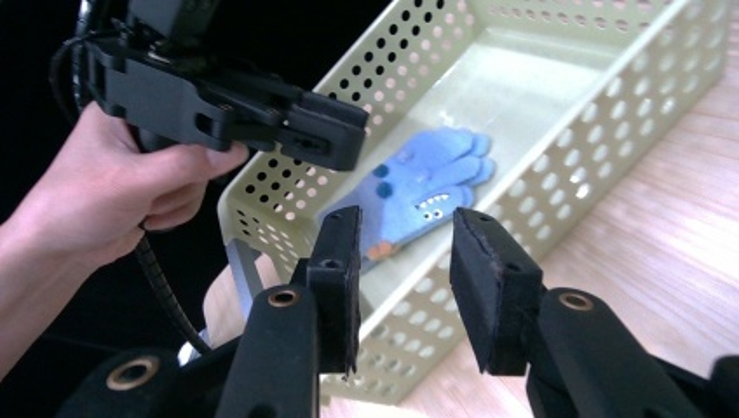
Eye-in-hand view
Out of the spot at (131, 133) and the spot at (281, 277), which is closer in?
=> spot at (131, 133)
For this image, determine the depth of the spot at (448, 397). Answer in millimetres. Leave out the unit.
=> 210
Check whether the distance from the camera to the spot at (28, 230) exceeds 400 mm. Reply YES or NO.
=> NO
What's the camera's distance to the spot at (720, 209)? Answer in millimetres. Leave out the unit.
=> 177
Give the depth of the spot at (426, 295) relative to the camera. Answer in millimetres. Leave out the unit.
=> 176
